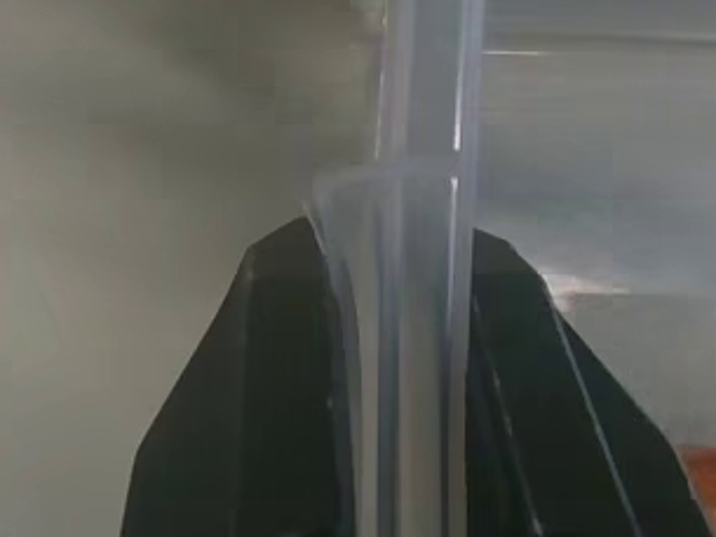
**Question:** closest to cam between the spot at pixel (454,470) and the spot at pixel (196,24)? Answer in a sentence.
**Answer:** The spot at pixel (454,470) is the nearer one.

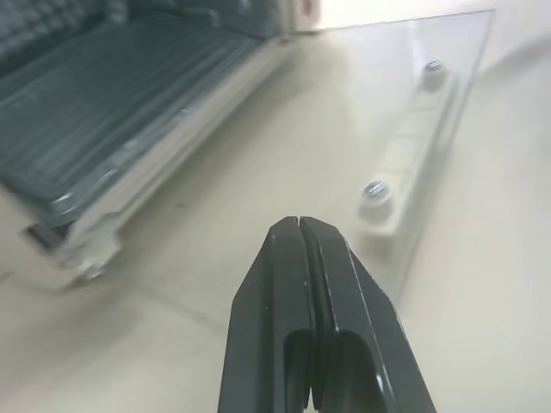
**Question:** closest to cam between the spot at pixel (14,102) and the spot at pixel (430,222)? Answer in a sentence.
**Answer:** The spot at pixel (430,222) is the nearer one.

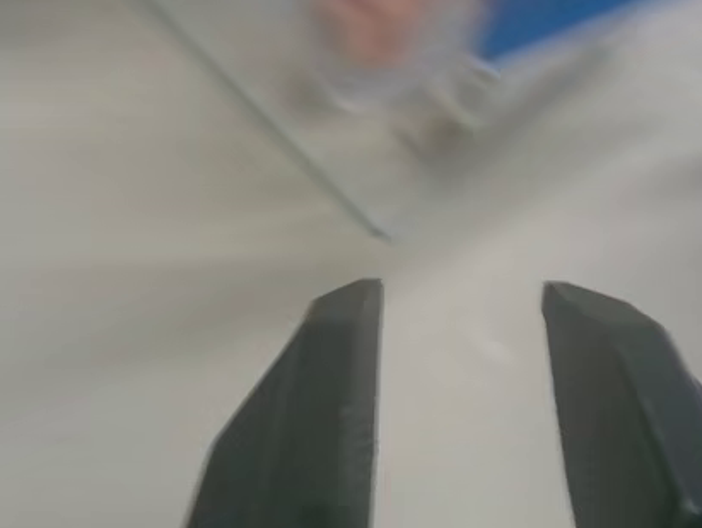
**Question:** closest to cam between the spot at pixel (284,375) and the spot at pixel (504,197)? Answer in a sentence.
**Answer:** The spot at pixel (284,375) is the nearer one.

